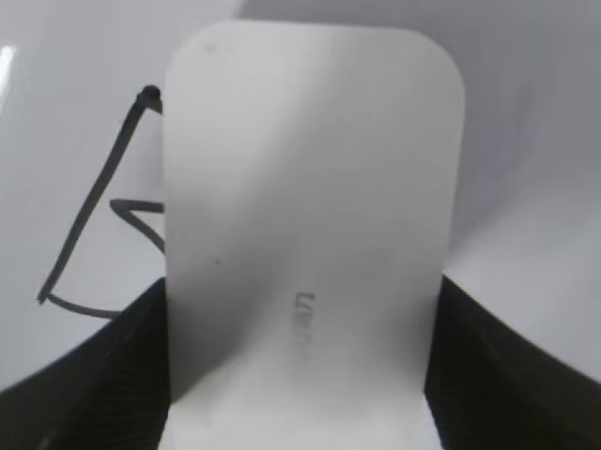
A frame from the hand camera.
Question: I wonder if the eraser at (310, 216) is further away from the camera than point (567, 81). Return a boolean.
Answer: False

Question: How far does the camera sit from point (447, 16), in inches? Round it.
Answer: 5 inches.

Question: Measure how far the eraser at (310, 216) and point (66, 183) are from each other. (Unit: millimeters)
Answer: 112 millimeters.

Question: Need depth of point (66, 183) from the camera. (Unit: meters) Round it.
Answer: 0.17 meters.

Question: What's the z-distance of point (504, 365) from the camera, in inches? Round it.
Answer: 3 inches.

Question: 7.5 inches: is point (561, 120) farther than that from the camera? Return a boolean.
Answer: False

